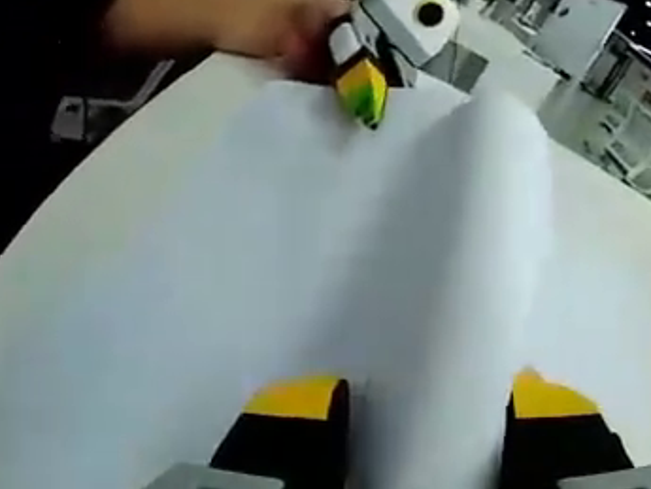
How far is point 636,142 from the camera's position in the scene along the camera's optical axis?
2.452 meters

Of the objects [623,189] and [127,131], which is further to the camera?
[623,189]

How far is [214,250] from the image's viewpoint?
7.83 inches

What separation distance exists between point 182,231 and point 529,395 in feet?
0.571

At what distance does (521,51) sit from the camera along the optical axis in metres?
1.658

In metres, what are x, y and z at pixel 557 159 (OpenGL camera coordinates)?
(0.354, 0.128, -0.525)

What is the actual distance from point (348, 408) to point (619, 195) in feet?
2.193

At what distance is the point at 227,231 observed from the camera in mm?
211

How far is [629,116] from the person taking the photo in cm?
254.8

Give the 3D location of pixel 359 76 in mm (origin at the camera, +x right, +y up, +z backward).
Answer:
(20, 113, -252)

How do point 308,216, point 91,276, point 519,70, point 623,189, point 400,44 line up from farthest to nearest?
point 519,70 > point 623,189 > point 400,44 > point 308,216 > point 91,276

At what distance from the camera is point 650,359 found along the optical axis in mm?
248

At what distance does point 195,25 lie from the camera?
34.4 centimetres

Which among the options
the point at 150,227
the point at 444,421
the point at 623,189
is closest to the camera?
the point at 444,421

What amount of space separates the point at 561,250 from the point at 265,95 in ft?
1.002

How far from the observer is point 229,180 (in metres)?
0.239

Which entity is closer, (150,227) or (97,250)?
(97,250)

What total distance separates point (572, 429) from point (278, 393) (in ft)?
0.250

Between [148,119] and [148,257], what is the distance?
0.119 metres

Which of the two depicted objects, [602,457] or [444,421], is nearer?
[602,457]

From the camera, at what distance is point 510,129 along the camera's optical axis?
0.136 metres

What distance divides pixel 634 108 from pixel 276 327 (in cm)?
368.0

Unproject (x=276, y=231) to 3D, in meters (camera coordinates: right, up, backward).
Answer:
(-0.028, 0.007, -0.223)
